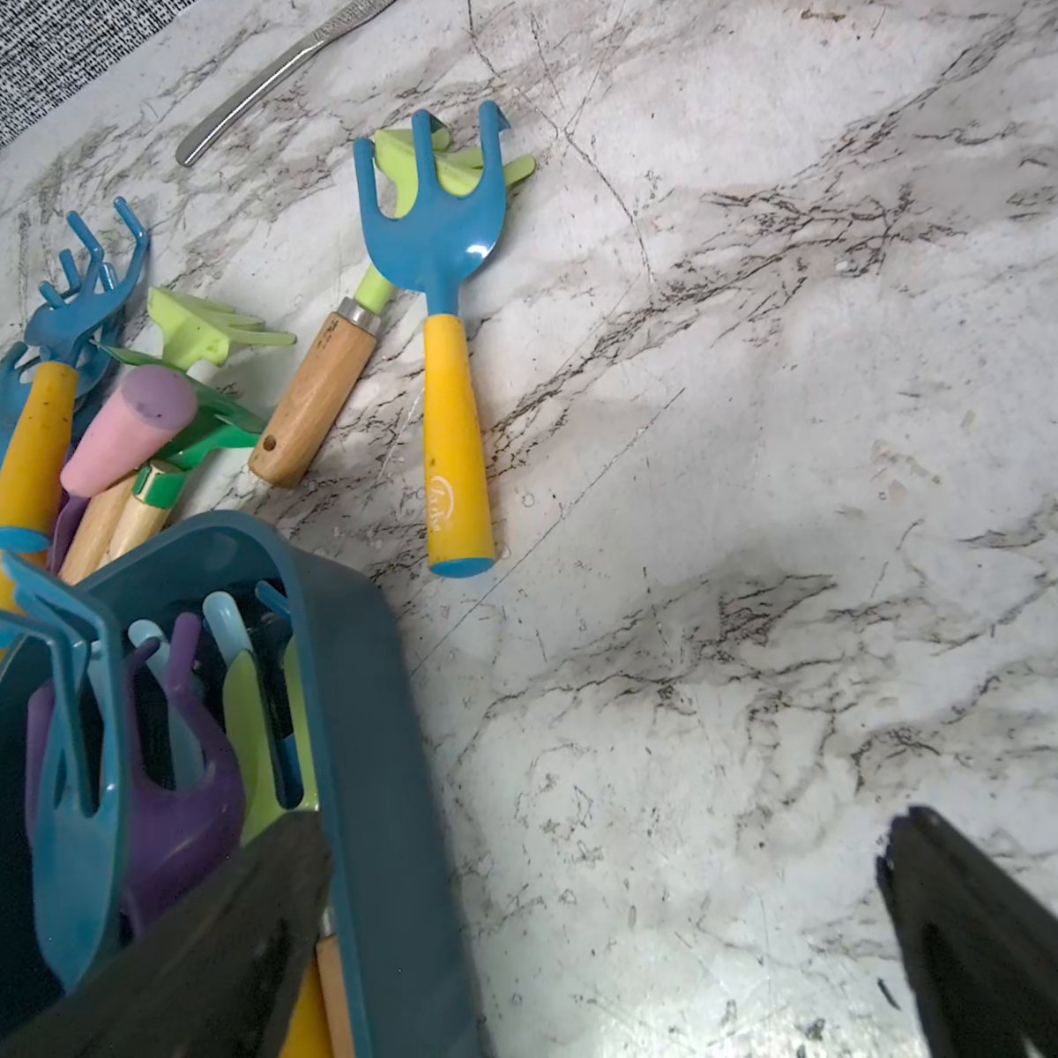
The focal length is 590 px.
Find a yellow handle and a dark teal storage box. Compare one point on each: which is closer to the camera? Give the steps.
Yellow handle: at (454, 460), depth ≈ 23.4 cm
Dark teal storage box: at (401, 945), depth ≈ 17.6 cm
Depths: 17.6 < 23.4
Closer to the camera: dark teal storage box
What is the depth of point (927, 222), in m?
0.217
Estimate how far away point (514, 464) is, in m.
0.255
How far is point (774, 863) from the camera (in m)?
0.187
